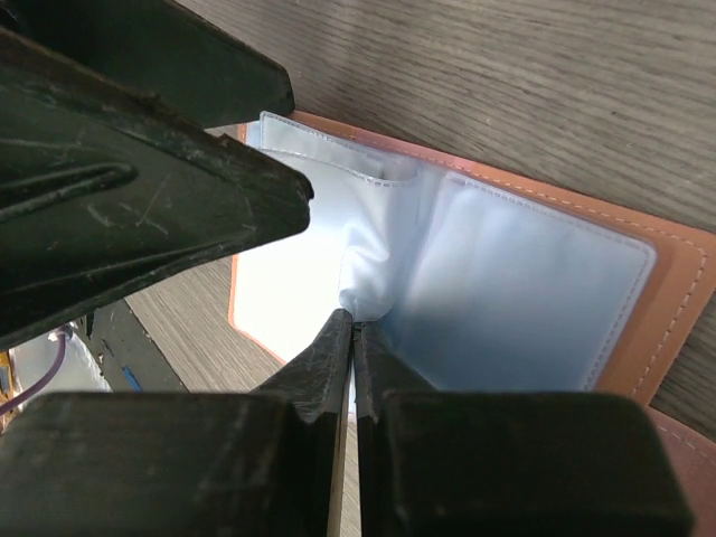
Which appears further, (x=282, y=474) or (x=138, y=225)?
(x=138, y=225)

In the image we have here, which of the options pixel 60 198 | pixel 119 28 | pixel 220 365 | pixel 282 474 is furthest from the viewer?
pixel 220 365

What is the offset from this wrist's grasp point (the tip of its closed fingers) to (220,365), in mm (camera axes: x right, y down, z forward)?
(-73, 35, 89)

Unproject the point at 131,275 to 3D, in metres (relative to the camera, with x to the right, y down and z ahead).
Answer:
(-0.048, 0.002, 0.091)

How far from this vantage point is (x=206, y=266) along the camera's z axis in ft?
0.752

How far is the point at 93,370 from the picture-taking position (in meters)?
0.404

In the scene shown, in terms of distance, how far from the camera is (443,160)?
0.123 meters

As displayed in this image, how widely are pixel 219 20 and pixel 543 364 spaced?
0.595 feet

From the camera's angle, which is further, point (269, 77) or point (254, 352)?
point (254, 352)

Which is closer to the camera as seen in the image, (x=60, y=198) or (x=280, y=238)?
(x=60, y=198)

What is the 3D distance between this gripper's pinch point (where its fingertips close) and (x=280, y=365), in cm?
6.6

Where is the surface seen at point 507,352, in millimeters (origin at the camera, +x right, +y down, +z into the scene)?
(39, 23, 116)

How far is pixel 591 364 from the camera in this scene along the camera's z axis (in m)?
0.103

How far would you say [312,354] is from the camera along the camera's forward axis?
4.04 inches

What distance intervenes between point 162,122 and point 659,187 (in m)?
0.098

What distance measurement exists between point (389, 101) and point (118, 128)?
82mm

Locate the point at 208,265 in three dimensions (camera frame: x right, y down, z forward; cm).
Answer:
(-7.8, -0.1, 22.7)

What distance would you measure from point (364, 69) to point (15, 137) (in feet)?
0.319

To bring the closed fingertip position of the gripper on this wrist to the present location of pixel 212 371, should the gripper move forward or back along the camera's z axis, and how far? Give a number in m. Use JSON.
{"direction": "forward", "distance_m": 0.098}

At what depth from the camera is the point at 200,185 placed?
8.4 cm

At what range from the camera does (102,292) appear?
0.089 metres

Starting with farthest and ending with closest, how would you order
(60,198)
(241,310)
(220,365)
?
(220,365) > (241,310) > (60,198)

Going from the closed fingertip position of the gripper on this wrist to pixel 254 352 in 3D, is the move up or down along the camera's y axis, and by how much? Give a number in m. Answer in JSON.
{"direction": "down", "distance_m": 0.023}

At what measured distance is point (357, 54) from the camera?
138 mm

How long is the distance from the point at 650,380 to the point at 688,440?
15 mm

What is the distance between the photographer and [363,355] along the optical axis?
0.102m

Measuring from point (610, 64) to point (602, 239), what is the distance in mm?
38
